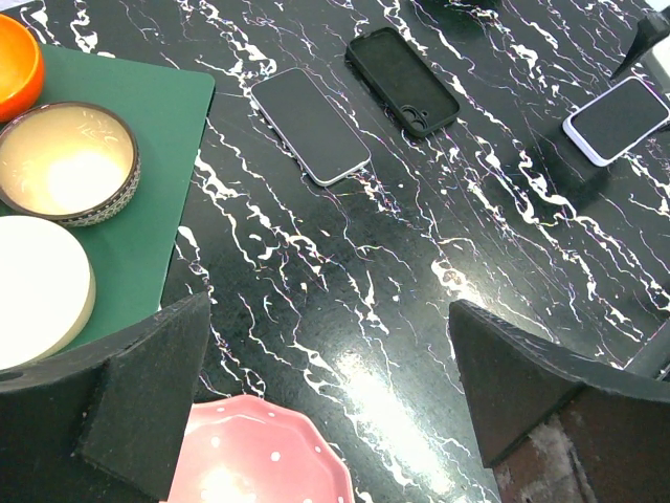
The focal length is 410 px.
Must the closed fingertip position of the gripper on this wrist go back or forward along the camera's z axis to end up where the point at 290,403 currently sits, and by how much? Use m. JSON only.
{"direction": "forward", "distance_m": 0.205}

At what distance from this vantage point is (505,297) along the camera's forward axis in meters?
0.419

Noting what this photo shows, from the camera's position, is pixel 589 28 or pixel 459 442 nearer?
pixel 459 442

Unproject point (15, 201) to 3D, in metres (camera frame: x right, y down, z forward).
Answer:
(-0.255, -0.042, 0.320)

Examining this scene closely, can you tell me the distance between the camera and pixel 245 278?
0.386 metres

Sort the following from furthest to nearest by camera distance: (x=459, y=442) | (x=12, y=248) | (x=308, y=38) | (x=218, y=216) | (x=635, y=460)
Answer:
(x=308, y=38) > (x=218, y=216) > (x=459, y=442) > (x=12, y=248) > (x=635, y=460)

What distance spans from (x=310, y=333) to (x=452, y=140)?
27.9cm

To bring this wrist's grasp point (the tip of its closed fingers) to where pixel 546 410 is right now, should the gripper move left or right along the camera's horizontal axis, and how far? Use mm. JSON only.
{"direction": "right", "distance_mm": 44}

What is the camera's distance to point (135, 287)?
0.365 meters

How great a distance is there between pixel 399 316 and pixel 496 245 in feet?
0.453

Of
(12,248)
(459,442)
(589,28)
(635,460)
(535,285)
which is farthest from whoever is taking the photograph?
(589,28)

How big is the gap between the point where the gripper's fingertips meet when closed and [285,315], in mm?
237

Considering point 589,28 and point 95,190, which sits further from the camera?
point 589,28

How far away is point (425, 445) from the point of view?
0.359 m

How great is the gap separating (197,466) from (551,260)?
399mm

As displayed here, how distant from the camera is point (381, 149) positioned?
1.501 ft

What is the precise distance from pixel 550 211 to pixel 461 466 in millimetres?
292

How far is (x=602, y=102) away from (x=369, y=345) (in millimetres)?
442

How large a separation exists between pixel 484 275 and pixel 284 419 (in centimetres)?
24.4

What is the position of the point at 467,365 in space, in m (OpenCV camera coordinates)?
(0.042, 0.035, 0.129)

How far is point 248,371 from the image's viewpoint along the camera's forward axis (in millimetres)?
358

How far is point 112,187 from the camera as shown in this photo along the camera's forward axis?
14.69 inches

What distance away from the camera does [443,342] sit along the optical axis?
1.290ft

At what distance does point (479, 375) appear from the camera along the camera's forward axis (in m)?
0.119

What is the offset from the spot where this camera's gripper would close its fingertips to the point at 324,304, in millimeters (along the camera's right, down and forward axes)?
(-10, 27, 239)

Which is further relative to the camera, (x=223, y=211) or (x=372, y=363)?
(x=223, y=211)

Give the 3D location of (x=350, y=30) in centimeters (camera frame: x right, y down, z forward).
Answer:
(1.7, -28.3, 51.1)
